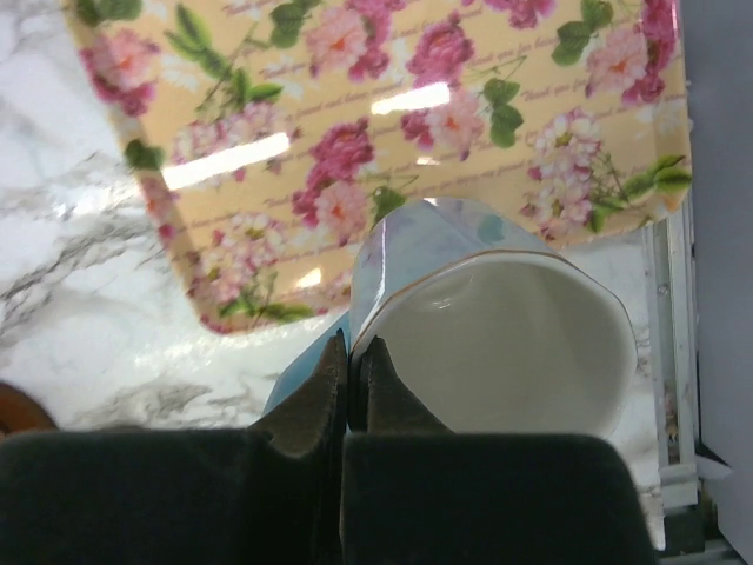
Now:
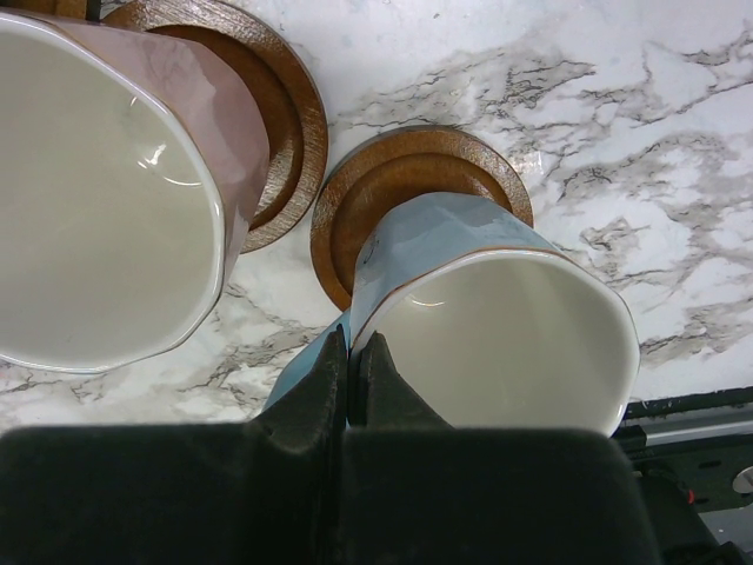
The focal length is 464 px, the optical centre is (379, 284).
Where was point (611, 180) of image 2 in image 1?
hidden
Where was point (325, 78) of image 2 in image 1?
[52, 406]
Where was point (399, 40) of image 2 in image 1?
[87, 385]
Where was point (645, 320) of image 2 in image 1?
hidden
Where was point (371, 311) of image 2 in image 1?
moved
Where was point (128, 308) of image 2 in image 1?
out of view
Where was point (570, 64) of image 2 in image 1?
[194, 387]
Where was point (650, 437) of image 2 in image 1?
out of view
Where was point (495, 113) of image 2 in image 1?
[159, 416]
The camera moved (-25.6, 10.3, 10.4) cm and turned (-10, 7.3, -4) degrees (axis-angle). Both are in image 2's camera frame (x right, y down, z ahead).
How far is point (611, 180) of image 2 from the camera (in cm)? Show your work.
Match in image 1: hidden, so can't triangulate
Estimated depth ≈ 23.0 cm
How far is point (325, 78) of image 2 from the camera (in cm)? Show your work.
Match in image 1: (52, 406)
Lens distortion: small
With the camera's turn undone = (52, 406) rotated by (10, -7.3, 4) degrees = (-40, 304)
Shift in x = -40 - 325 = -365 px
Pixels from centre = -40 - 379 = -419 px
Depth = (focal length * move right - pixels from centre * move ahead) / shift = (464 * (-25.6) - (-419) * 10.4) / (-365) = (-11878.4 - (-4357.6)) / (-365) = -7520.8 / (-365) = 20.6 cm
